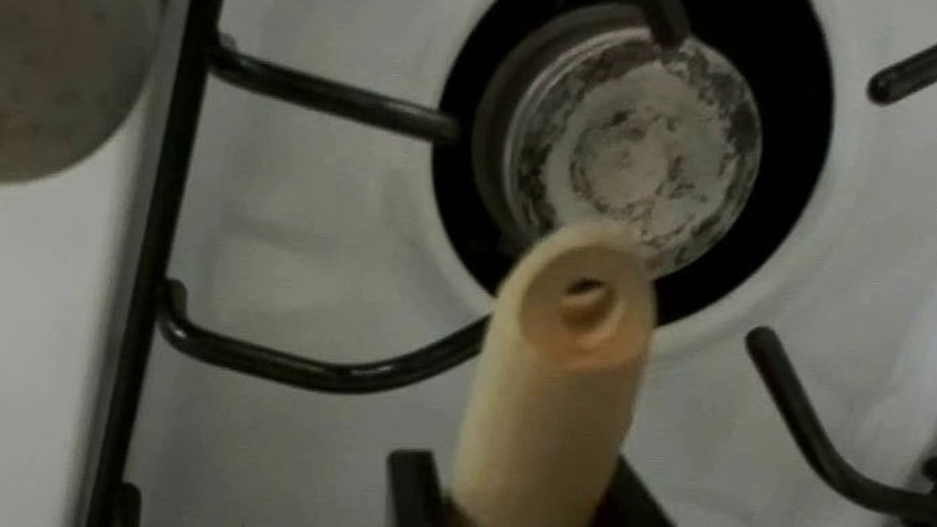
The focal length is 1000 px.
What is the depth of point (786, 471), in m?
0.294
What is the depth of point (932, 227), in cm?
25.9
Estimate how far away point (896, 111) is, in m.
0.246
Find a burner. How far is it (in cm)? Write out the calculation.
Location: (674, 144)
Endpoints: (447, 83), (825, 152)
Apparent size = √((825 − 447)² + (152 − 83)²) = 384 px
True size ≈ 9.8 cm
Depth = focal length × true size / apparent size = 1000 × 9.8 / 384 = 25.5 cm
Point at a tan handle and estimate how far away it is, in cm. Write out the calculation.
Location: (570, 321)
Endpoints: (465, 419), (616, 459)
Apparent size = √((616 − 465)² + (459 − 419)²) = 156 px
True size ≈ 2.3 cm
Depth = focal length × true size / apparent size = 1000 × 2.3 / 156 = 14.7 cm
